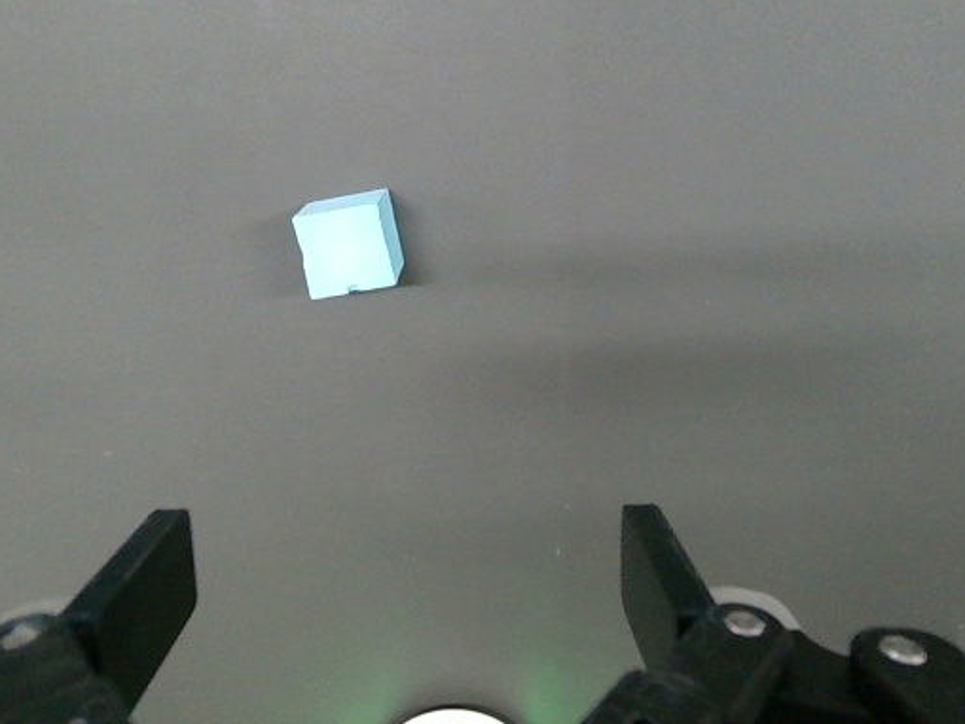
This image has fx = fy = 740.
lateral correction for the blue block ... left
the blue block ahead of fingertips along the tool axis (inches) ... 13.7
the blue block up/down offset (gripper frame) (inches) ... up: 2.4
